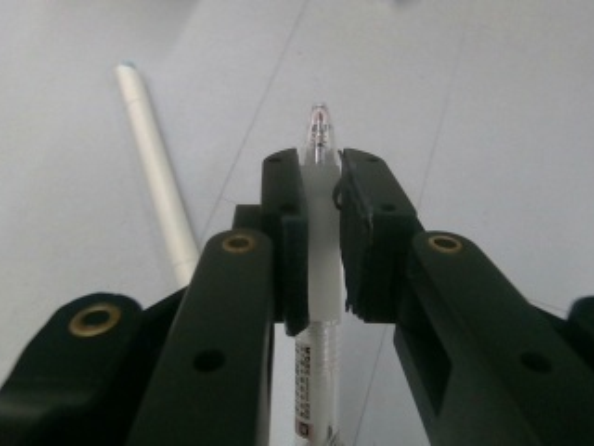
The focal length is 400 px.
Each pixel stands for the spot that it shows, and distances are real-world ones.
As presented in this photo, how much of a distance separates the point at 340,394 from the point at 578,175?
0.154m

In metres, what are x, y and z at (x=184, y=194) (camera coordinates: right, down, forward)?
(-0.056, -0.014, 0.199)

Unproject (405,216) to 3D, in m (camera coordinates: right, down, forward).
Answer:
(0.022, -0.001, 0.083)

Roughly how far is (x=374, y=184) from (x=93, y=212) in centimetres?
15.8

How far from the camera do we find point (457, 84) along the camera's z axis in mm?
213

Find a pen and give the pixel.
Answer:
(320,231)

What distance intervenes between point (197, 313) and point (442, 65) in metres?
0.205

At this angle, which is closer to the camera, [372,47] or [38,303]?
[38,303]

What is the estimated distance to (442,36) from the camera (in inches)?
8.76

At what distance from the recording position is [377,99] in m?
0.212

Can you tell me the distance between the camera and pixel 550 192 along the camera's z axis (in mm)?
194

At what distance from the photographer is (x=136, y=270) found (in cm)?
18.8

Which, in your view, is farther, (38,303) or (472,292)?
(38,303)

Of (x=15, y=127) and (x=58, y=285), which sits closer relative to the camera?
(x=58, y=285)

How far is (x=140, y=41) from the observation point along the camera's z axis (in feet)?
0.749

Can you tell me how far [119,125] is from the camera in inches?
8.36

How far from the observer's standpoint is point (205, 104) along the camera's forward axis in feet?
0.702

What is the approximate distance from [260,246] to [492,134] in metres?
0.171
